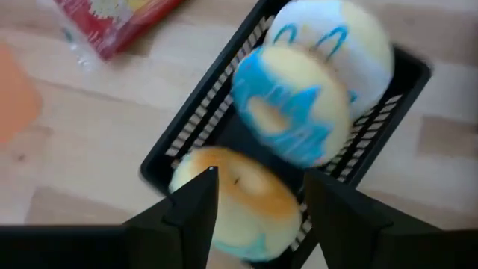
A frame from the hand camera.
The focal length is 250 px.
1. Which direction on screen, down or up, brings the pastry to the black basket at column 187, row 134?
up
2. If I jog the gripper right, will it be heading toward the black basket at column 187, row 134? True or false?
false
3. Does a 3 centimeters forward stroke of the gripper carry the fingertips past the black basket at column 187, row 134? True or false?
false
